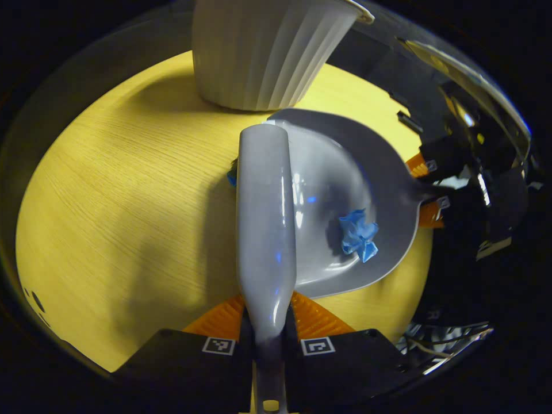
<question>The yellow wooden desktop located at [131, 218] from the small grey broom located at [265, 223], distance? Tell me briefly.</question>
<answer>15.7 cm</answer>
<question>How far from the camera would you say the yellow wooden desktop located at [131, 218] is? Tell me briefly.</question>
<answer>Close to 15.3 cm.</answer>
<question>The small grey broom located at [265, 223] — depth? Answer in a sentence.</question>
<answer>It's about 10.4 cm away.</answer>
<question>The spot at [357, 305] and the spot at [144, 257]: distance? Tell me briefly.</question>
<answer>Approximately 24.7 cm.</answer>
<question>I want the one farther from the camera, the spot at [241, 103] or the spot at [224, 283]. Answer in a sentence.</question>
<answer>That's the spot at [241, 103].</answer>
<question>Please compute the straight-line distance between the spot at [166, 105] and the spot at [224, 283]. Answer in a sentence.</question>
<answer>My estimate is 31.0 cm.</answer>
<question>Tell me the distance between the camera and the spot at [357, 305]. Tell me briefly.</question>
<answer>Somewhere near 17.8 cm.</answer>
<question>What's the length of the vector from the spot at [171, 292] to the spot at [263, 98]? Answer in a sentence.</question>
<answer>I'd say 26.9 cm.</answer>
